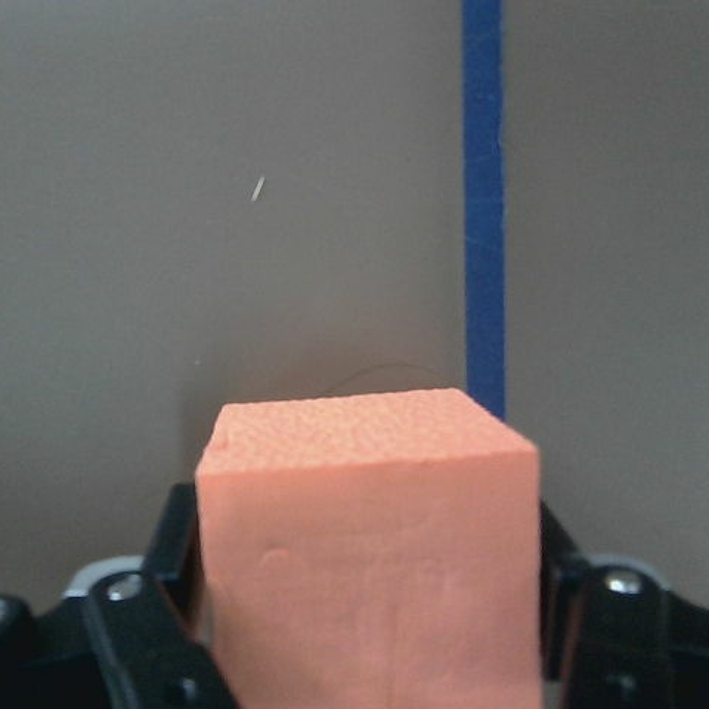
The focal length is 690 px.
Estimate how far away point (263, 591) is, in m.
0.114
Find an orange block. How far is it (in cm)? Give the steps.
Position in the image: (370, 523)
Edge pixels: (203, 551), (538, 549)
Size in the image = sqrt((538 - 203)^2 + (551 - 549)^2) = 335 px
True size: about 5.6 cm
Depth = focal length * true size / size in the image = 690 * 5.6 / 335 = 11.5 cm
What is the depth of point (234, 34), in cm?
16.2
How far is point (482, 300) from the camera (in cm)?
17.1
